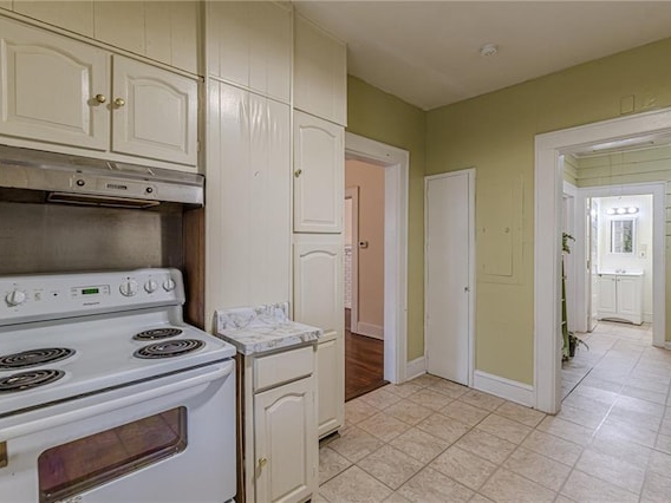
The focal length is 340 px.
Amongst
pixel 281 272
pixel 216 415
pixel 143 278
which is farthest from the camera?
pixel 281 272

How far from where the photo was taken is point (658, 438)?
2305mm

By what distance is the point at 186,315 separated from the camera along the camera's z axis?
188 cm

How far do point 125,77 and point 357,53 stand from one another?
1630mm

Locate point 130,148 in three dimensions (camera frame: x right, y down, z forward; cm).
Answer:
(-91, -46, 155)

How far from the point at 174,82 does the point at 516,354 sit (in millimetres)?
3170

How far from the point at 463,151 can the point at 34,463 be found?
138 inches

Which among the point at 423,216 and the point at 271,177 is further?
the point at 423,216

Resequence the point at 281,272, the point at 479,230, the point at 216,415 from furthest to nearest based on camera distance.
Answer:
the point at 479,230, the point at 281,272, the point at 216,415

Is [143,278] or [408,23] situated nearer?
[143,278]

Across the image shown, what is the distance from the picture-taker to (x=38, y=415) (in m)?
1.02

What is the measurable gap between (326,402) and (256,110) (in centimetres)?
186

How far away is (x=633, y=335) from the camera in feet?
16.2

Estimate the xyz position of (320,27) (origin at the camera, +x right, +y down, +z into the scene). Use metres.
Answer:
(-0.09, -1.46, 2.23)

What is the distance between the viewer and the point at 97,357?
133 centimetres

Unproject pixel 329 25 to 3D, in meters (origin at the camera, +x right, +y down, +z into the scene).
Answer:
(-0.04, -1.46, 2.21)

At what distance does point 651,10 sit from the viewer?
1955mm

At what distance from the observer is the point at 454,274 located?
3348 mm

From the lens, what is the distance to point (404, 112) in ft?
11.1

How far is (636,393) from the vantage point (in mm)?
3024

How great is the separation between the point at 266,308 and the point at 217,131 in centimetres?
97

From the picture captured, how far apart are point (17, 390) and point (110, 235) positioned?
35.7 inches
